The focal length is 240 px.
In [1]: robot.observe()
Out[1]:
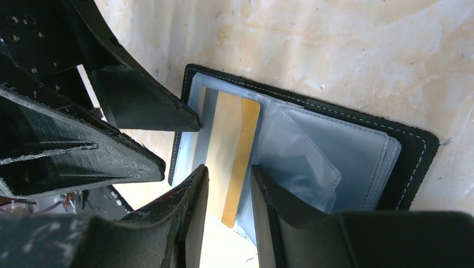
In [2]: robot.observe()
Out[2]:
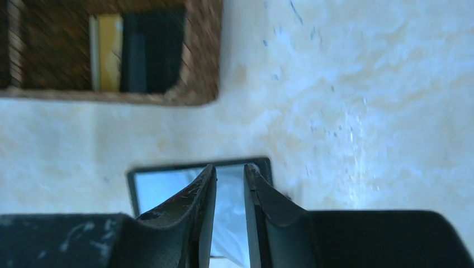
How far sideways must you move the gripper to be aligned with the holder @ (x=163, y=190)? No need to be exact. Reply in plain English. The lateral offset of the holder @ (x=163, y=190) from the gripper fingertips is 8cm left.
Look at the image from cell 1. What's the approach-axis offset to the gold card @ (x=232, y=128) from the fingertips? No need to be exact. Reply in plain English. Depth-wise, along the approach, the gold card @ (x=232, y=128) lies in front of the fingers by 2cm.
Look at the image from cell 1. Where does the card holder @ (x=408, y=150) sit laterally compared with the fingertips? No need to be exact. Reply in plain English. I need to move sideways to line up with the card holder @ (x=408, y=150), and the move is 8cm right.
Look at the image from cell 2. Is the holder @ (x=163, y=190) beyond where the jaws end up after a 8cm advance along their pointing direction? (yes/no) no
